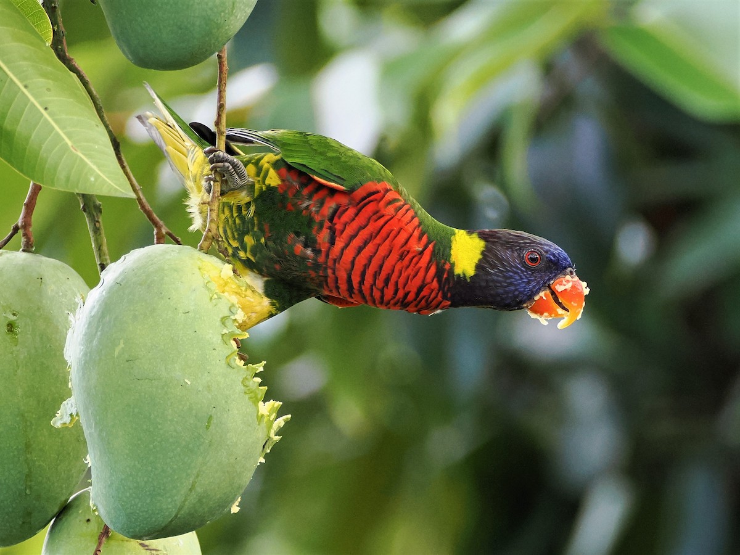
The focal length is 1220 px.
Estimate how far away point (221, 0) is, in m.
0.449
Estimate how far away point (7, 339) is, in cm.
49.7
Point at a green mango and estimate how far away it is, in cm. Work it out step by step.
Pixel: (169, 391)
Opposite edges: (166, 245), (171, 533)
Apparent size = √((171 − 166)² + (533 − 245)²) = 288 px
Physical size ≈ 10.9 cm
Depth = focal length × physical size ÷ apparent size = 1220 × 10.9 ÷ 288 = 46.2 cm
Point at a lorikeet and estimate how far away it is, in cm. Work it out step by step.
Pixel: (353, 230)
Opposite edges: (142, 123), (582, 308)
Apparent size = √((582 − 142)² + (308 − 123)²) = 477 px
Physical size ≈ 23.2 cm
Depth = focal length × physical size ÷ apparent size = 1220 × 23.2 ÷ 477 = 59.3 cm
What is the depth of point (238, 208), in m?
0.614
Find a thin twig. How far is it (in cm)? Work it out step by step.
Pixel: (219, 145)
Opposite edges: (206, 251), (224, 45)
Apparent size = √((224 − 206)² + (251 − 45)²) = 207 px
Physical size ≈ 8.3 cm
Depth = focal length × physical size ÷ apparent size = 1220 × 8.3 ÷ 207 = 48.9 cm
